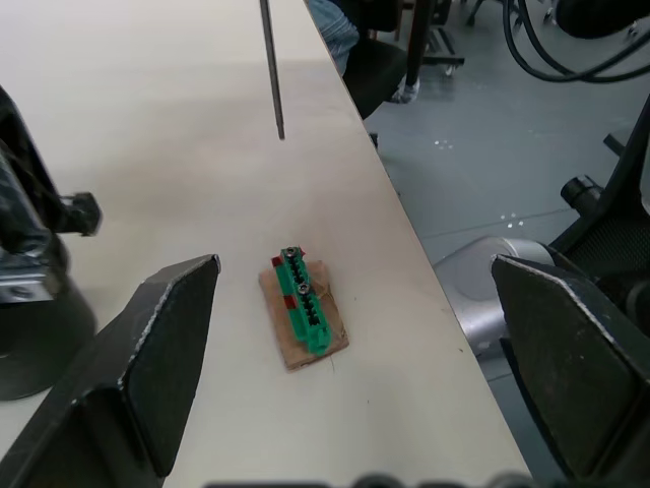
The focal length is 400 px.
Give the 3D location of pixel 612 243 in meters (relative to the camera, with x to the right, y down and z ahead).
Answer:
(0.358, 0.002, 0.487)

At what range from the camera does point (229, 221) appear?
0.735ft

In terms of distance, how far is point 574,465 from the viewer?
2.72 inches

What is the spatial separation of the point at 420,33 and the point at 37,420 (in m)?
1.04

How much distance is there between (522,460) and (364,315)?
0.08 meters

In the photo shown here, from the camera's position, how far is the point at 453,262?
14.75 inches

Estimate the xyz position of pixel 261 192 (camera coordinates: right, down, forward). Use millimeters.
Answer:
(-37, -30, 242)

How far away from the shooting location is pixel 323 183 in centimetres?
24.9

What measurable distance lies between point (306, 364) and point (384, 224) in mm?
94

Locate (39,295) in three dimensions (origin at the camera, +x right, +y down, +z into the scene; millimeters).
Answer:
(-80, 15, 112)

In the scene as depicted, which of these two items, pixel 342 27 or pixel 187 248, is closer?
pixel 187 248

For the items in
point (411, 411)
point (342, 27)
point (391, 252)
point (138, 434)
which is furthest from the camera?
point (342, 27)

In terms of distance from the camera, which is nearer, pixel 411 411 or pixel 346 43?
pixel 411 411

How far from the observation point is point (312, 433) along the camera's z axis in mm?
147

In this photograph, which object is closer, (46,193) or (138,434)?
(138,434)

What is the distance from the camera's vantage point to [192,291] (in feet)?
0.27

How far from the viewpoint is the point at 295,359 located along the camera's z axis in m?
0.16

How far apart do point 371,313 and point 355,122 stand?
169mm

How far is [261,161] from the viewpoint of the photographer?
0.869 feet

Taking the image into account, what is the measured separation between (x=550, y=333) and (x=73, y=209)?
0.14m

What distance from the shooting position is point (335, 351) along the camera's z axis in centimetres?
17.0

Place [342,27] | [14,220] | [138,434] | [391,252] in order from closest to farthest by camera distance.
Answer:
[138,434] < [14,220] < [391,252] < [342,27]
